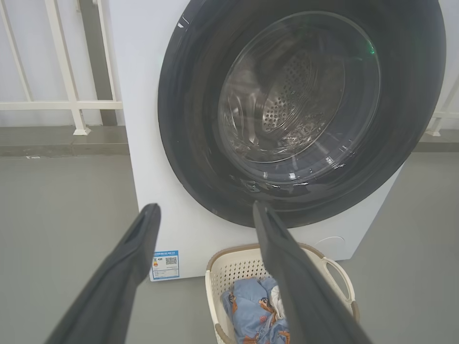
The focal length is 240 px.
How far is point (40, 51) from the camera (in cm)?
92.7
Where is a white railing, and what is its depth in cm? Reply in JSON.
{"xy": [72, 104], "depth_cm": 104.6}
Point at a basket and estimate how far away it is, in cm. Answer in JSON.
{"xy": [235, 264], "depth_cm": 56.0}
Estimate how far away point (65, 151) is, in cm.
106.7
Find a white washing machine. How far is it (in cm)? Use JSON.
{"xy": [280, 90], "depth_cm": 43.7}
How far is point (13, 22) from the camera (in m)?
0.86
